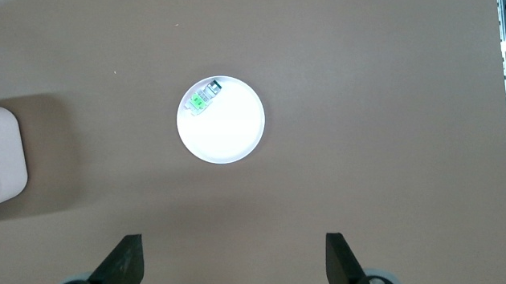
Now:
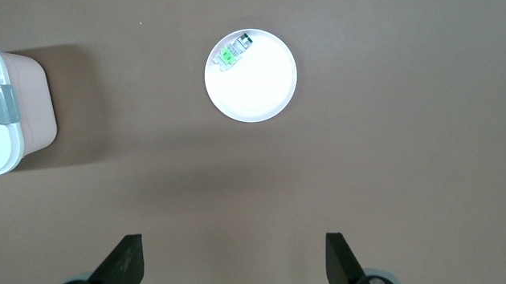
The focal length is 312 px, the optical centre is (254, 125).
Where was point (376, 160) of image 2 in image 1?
[344, 194]
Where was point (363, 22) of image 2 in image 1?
[323, 67]
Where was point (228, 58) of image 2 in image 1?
[199, 103]
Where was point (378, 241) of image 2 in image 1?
hidden
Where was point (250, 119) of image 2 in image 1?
[223, 160]
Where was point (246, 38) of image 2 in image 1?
[215, 84]
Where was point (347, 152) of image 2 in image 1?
[316, 189]
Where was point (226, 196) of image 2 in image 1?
[201, 239]
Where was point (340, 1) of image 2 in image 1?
[301, 49]
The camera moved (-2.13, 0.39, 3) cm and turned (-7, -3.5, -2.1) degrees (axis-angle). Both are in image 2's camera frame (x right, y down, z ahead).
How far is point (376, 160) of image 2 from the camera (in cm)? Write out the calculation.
Same point in image 1: (344, 194)
Lens distortion: small
With the camera's turn undone = (344, 194) rotated by (7, 3.5, 2.1) degrees = (361, 159)
Disparity in x = 361 − 376 = -15 px
Pixels from centre = 361 − 254 = 107 px
Depth = (focal length × move right − pixels from centre × move ahead) ÷ disparity = (312 × (-2.13) − 107 × 3) ÷ (-15) = (-664.56 − 321) ÷ (-15) = -985.56 ÷ (-15) = 65.7 cm
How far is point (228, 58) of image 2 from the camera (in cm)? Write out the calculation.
Same point in image 1: (199, 103)
Lens distortion: small
With the camera's turn undone = (199, 103) rotated by (7, 3.5, 2.1) degrees = (219, 63)
Disparity in x = 219 − 228 = -9 px, too small to triangulate
Depth by eye ≈ 60.8 cm
